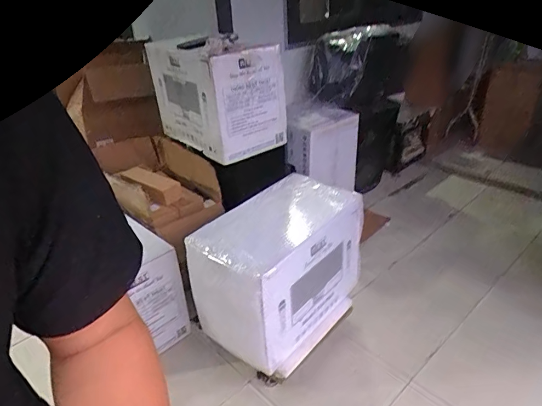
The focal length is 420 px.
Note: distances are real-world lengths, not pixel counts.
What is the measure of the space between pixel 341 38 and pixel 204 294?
1.519m

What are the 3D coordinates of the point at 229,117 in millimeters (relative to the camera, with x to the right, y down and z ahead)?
(-152, -312, 1543)

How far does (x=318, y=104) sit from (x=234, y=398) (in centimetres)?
139.4

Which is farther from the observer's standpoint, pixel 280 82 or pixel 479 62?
pixel 479 62

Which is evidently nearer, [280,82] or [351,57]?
[280,82]

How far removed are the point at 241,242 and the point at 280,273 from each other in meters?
0.145

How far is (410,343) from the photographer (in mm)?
1586

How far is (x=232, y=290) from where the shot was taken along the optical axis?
1261 mm

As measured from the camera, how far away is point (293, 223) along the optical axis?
60.46 inches

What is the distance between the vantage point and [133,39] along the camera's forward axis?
241.2 centimetres

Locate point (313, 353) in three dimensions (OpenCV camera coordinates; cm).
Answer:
(16.3, 57.5, 160.4)

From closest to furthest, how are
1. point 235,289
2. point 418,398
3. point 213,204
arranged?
point 235,289, point 418,398, point 213,204

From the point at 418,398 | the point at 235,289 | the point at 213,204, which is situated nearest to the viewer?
the point at 235,289

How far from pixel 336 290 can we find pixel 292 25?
1399 mm

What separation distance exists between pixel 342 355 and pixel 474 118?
154.4 cm

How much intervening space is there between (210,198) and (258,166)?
258mm

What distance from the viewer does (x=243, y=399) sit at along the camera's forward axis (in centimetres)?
146.1

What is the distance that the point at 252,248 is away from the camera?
47.65 inches

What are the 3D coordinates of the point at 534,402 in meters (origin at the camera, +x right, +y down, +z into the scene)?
(0.870, 0.661, 1.389)

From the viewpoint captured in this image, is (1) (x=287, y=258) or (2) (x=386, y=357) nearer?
(1) (x=287, y=258)

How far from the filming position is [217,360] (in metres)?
1.548

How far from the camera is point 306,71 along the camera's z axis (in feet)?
7.345

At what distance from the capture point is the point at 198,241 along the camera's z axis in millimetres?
1287
